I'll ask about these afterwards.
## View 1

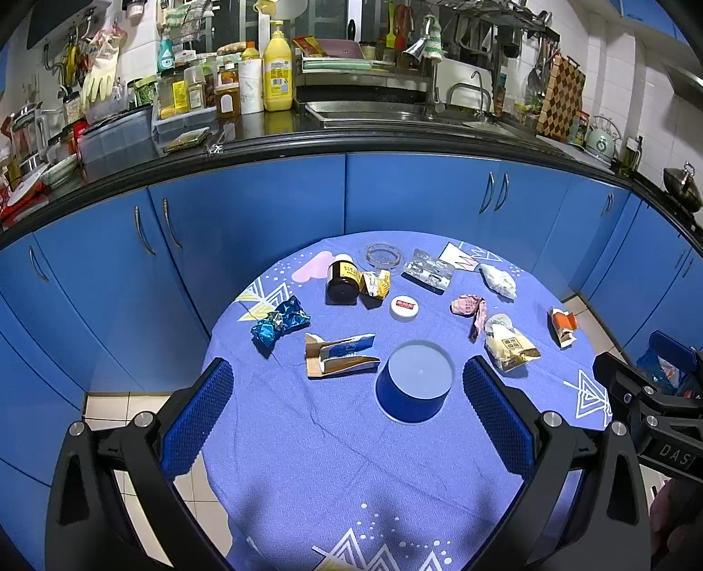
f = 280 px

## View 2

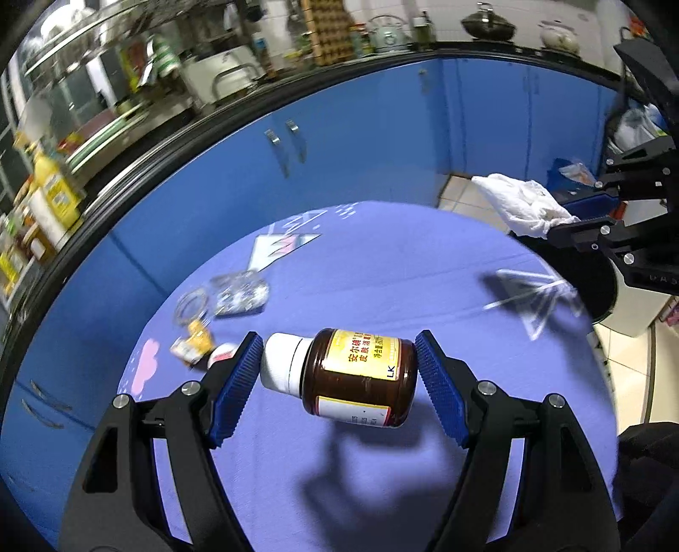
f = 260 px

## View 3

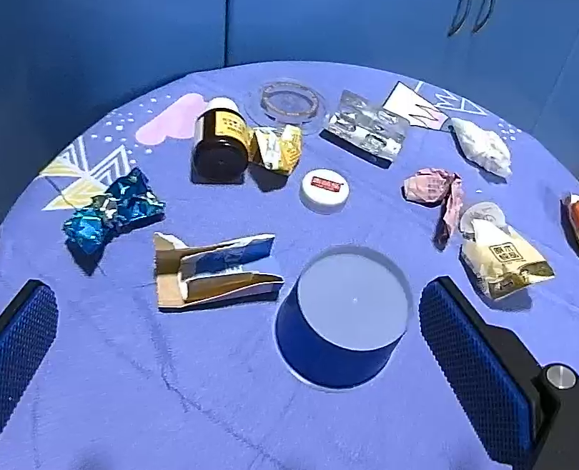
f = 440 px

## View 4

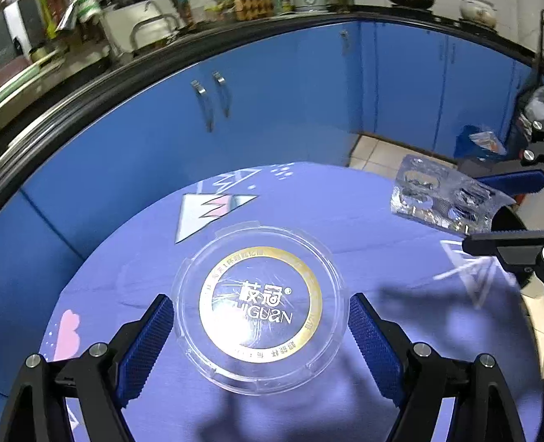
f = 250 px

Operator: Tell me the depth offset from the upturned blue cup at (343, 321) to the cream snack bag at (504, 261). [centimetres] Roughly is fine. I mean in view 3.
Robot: 7 cm
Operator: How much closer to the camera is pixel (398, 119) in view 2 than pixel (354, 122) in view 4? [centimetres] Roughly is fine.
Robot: 47 cm
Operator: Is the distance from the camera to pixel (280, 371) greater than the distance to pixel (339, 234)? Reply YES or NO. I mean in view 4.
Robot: NO
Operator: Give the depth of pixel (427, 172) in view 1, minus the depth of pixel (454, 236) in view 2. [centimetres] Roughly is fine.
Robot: 23 cm
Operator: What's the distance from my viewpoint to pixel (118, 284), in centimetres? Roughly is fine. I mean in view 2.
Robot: 32 cm
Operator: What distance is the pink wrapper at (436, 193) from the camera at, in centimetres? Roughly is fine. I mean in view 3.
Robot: 37 cm
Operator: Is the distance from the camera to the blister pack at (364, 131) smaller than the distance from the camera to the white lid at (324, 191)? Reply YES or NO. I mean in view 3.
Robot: NO
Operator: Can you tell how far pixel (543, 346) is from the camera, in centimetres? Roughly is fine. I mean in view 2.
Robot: 17 cm
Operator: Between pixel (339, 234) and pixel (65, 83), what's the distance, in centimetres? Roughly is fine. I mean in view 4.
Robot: 92 cm
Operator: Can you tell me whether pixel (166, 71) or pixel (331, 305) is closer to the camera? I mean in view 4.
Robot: Pixel (331, 305)
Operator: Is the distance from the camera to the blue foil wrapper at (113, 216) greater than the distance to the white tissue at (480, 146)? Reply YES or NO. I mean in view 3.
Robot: NO
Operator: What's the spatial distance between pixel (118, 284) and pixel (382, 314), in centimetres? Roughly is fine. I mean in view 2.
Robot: 42 cm
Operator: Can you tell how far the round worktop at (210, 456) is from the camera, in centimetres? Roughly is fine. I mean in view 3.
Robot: 23 cm
